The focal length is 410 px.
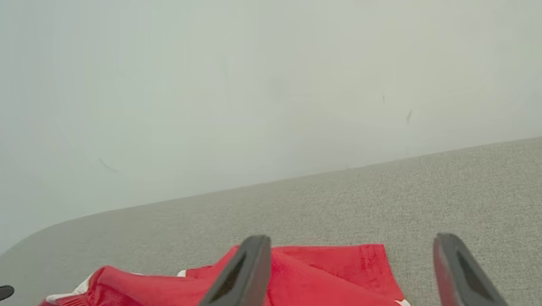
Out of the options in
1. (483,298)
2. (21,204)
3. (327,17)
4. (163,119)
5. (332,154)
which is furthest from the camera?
(21,204)

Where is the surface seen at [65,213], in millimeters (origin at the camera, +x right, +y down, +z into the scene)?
(-406, 125, 918)

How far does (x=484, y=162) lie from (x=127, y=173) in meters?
0.64

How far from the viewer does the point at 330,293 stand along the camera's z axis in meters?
0.23

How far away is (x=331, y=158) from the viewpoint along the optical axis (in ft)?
2.16

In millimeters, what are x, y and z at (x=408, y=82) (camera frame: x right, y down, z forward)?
(193, -101, 566)

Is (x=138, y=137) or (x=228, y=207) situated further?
(x=138, y=137)

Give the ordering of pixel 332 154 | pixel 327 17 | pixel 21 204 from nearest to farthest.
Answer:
pixel 327 17, pixel 332 154, pixel 21 204

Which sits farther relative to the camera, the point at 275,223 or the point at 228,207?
the point at 228,207

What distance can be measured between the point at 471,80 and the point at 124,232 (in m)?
0.49

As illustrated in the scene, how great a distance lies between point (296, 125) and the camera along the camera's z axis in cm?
65.6

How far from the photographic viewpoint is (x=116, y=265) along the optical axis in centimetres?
44.8

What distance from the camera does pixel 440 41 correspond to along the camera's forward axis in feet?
1.74

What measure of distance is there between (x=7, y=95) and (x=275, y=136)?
0.49 meters

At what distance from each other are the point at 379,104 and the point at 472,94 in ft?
0.43

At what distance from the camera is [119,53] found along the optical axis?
27.97 inches

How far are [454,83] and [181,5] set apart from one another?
1.314 feet

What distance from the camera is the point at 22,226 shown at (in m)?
0.98

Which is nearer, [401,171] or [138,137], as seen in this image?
[401,171]

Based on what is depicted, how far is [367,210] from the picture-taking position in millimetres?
366

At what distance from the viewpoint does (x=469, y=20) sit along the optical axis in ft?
1.66

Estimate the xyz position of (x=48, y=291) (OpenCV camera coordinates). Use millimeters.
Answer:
(-223, 142, 455)

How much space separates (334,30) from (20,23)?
503mm
